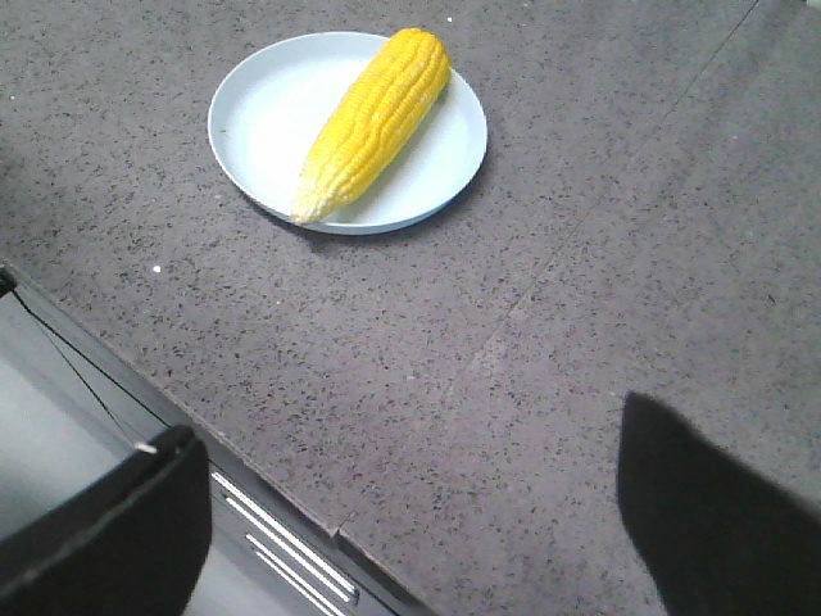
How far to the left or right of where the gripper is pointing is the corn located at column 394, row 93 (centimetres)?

left 1.3 cm

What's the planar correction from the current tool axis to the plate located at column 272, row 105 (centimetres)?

left 10.1 cm, up 3.7 cm

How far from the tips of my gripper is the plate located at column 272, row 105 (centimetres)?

38.6 cm

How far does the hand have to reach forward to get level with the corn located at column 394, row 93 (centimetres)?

32.9 cm

